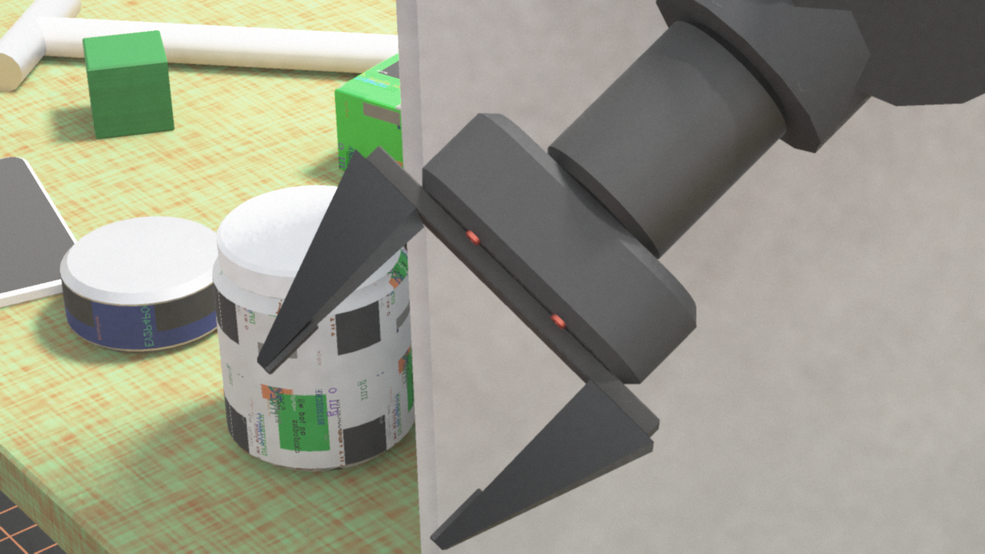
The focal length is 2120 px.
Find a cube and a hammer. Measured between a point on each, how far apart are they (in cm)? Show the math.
Cube: at (128, 84), depth ≈ 123.7 cm
Hammer: at (186, 43), depth ≈ 132.2 cm
Gap across the image ≈ 3.9 cm
Depth gap = 132.2 − 123.7 = 8.5 cm
Distance = √(gap across the image² + depth gap²) = √(3.9² + 8.5²) = 9.4 cm
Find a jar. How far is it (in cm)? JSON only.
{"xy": [335, 370], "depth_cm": 92.6}
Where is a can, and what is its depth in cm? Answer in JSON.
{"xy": [141, 285], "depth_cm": 103.6}
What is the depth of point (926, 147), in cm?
73.8
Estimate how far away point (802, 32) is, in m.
0.58
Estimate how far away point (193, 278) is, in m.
1.04
